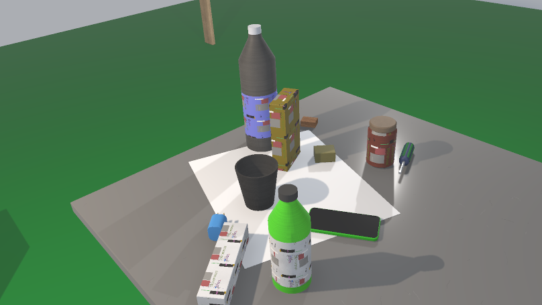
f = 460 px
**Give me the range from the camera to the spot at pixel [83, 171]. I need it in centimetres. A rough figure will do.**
249cm

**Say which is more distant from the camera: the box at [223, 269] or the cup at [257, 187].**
The cup

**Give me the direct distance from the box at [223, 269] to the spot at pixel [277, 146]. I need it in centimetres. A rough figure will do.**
36cm

